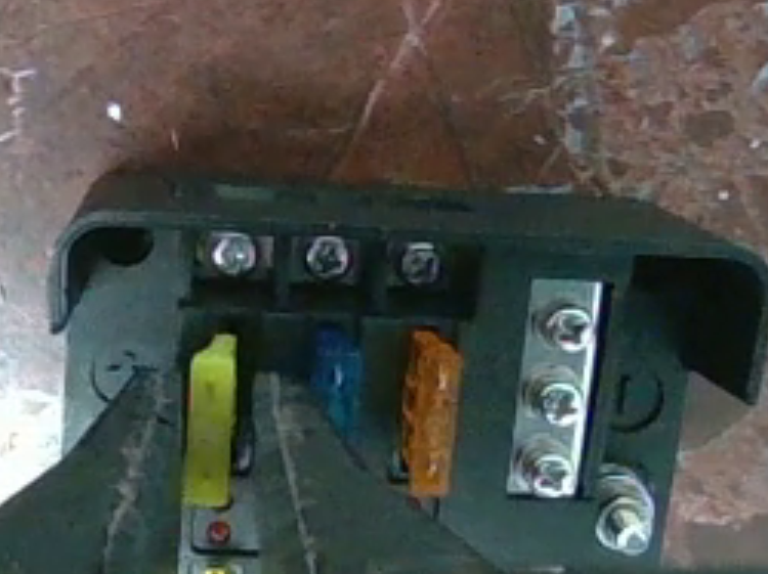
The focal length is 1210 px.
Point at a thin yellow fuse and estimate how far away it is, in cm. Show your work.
Pixel: (213, 369)
Endpoints: (210, 345), (210, 508)
Size in the image = 508 − 345 = 163 px
Physical size ≈ 2.0 cm
Depth = focal length × physical size ÷ size in the image = 1210 × 2.0 ÷ 163 = 14.8 cm
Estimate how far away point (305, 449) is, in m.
0.114
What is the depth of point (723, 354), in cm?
15.1
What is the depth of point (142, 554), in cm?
9.6
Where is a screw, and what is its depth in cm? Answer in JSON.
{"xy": [330, 256], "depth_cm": 15.3}
